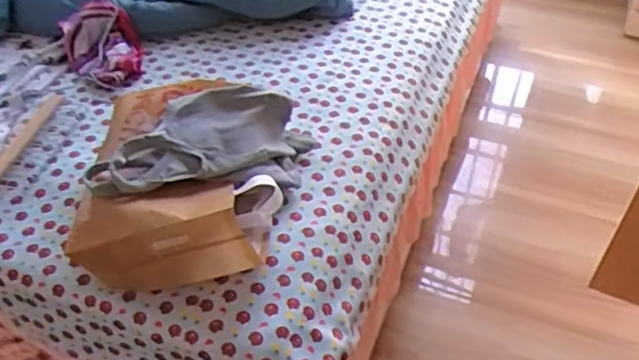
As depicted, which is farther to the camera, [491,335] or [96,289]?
[491,335]

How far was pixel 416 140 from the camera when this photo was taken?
4.160 ft

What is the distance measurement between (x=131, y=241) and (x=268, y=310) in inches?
8.85

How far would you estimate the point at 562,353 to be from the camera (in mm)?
1424

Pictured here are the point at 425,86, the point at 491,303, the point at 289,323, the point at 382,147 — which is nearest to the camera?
the point at 289,323

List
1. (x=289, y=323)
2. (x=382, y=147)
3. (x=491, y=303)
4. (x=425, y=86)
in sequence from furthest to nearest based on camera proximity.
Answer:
(x=491, y=303) → (x=425, y=86) → (x=382, y=147) → (x=289, y=323)

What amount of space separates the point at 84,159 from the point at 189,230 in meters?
0.40

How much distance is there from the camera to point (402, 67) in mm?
1376

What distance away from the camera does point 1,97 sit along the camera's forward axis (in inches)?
50.13

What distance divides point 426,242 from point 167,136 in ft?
2.50

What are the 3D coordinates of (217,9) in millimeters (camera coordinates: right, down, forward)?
(-232, -384, 1422)

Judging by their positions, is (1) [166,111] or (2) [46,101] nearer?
(1) [166,111]

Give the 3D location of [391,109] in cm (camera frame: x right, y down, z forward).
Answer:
(14.5, -14.1, 126.6)

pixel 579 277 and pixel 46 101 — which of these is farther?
pixel 579 277

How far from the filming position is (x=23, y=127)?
123.3cm

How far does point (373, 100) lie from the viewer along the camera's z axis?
127.3 centimetres

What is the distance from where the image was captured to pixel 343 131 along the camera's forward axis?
1212mm

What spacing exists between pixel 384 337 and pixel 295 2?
793mm

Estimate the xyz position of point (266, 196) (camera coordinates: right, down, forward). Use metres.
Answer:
(-0.084, 0.026, 0.991)

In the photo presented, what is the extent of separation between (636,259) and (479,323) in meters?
0.38

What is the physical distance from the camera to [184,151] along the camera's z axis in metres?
0.98

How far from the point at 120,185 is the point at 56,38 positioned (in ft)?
2.20

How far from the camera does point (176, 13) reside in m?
1.44
